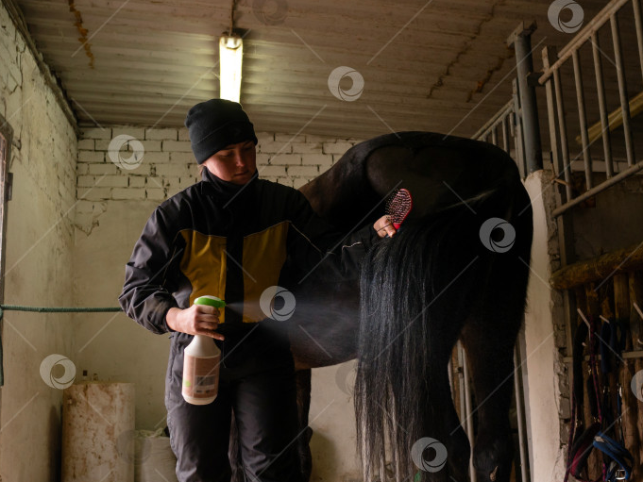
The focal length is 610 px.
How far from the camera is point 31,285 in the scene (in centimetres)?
377

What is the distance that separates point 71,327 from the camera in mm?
4825

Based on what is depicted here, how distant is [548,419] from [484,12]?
2.40 meters

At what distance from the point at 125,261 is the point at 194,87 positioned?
157cm

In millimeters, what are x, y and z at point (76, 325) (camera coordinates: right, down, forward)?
(-1949, 678, 4922)

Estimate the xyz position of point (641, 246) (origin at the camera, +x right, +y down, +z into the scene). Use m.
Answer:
(1.02, 0.02, 1.95)

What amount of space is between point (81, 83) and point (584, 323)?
381 cm

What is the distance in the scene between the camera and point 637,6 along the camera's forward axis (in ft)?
7.06

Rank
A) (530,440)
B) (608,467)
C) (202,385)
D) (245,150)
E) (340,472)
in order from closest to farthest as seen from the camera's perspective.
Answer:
(202,385), (245,150), (608,467), (530,440), (340,472)

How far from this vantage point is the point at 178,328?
136cm

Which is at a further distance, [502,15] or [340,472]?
[340,472]

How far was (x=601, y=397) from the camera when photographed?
2.24 meters

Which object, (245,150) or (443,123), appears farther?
(443,123)

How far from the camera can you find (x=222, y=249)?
1.59 meters

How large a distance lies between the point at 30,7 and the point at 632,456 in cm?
374

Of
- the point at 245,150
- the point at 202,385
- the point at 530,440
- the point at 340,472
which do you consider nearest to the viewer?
the point at 202,385

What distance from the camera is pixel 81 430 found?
13.3 feet

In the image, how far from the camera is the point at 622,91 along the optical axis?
7.59 ft

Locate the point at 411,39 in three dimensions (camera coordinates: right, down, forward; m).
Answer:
(0.58, -1.31, 3.98)

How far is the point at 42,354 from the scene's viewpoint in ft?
12.8

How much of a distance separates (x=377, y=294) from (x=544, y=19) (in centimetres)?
308

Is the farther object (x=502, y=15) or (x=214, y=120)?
(x=502, y=15)

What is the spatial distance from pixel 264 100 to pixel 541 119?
2.45 metres
